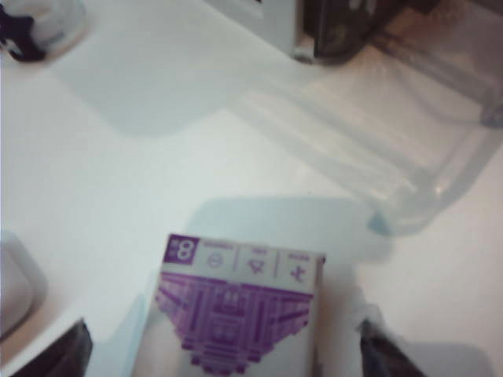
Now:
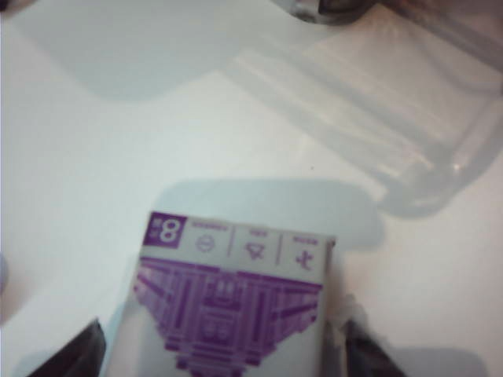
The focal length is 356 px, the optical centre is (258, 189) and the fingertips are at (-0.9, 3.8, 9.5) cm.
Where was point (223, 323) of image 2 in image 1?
[229, 327]
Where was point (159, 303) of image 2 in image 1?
[176, 310]
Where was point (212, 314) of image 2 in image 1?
[220, 319]
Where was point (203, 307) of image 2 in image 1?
[213, 314]
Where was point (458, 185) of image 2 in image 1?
[440, 206]
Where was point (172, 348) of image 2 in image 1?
[187, 347]
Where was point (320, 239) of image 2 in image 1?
[311, 256]
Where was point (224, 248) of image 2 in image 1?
[230, 264]
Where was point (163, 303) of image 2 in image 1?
[180, 310]
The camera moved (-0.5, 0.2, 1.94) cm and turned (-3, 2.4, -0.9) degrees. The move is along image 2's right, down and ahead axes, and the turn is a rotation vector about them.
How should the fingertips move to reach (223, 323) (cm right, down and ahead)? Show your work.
Match in image 1: (229, 327)
Lens distortion: small
Corrected for the turn = (229, 327) rotated by (3, -2.4, 0.9) degrees = (213, 306)
Parallax in y = 306 − 323 = -17 px
Pixels from centre = 306 − 189 = 117 px
Depth = (focal length × move down − pixels from centre × move ahead) ÷ parallax = (356 × 0.2 − 117 × 1.94) ÷ (-17) = (71.2 − 226.98) ÷ (-17) = -155.78 ÷ (-17) = 9.2 cm
Right of the camera = (x − centre x) × depth ÷ focal length = (223 − 258) × 9.2 ÷ 356 = -0.9 cm
Down from the camera = (y − centre y) × depth ÷ focal length = (323 − 189) × 9.2 ÷ 356 = 3.5 cm
Offset = (right, down, depth) − fingertips = (-0.9, 3.5, 9.2) − (-0.9, 3.8, 9.5) = (0.0, -0.3, -0.3) cm
Would closing now pinch that exact spot? yes
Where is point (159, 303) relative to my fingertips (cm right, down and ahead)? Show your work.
Match in image 1: (176, 310)
Lens distortion: small
Corrected for the turn = (176, 310) rotated by (3, -2.4, 0.9) degrees = (160, 289)
Parallax in y = 289 − 303 = -14 px
Pixels from centre = 289 − 189 = 100 px
Depth = (focal length × move down − pixels from centre × move ahead) ÷ parallax = (356 × 0.2 − 100 × 1.94) ÷ (-14) = (71.2 − 194) ÷ (-14) = -122.8 ÷ (-14) = 8.8 cm
Right of the camera = (x − centre x) × depth ÷ focal length = (159 − 258) × 8.8 ÷ 356 = -2.4 cm
Down from the camera = (y − centre y) × depth ÷ focal length = (303 − 189) × 8.8 ÷ 356 = 2.8 cm
Offset = (right, down, depth) − fingertips = (-2.4, 2.8, 8.8) − (-0.9, 3.8, 9.5) = (-1.5, -1.0, -0.7) cm
Would closing now pinch that exact spot? maybe
